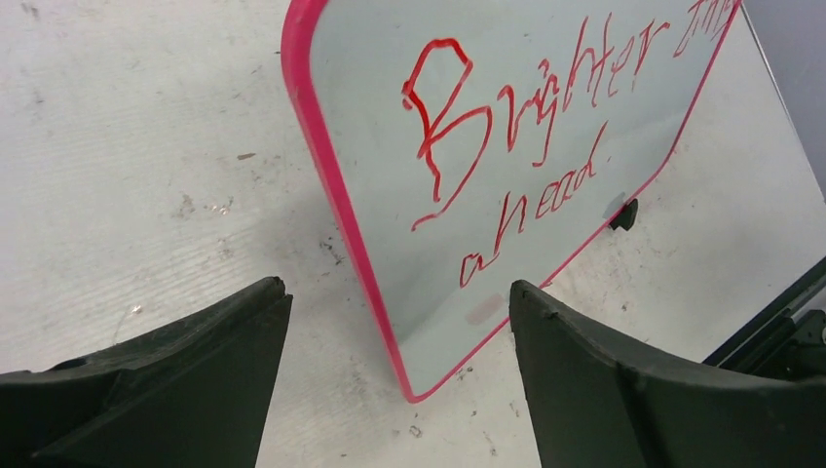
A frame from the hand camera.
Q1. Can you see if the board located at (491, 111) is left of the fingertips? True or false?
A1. false

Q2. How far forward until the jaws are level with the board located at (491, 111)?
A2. 6.4 cm

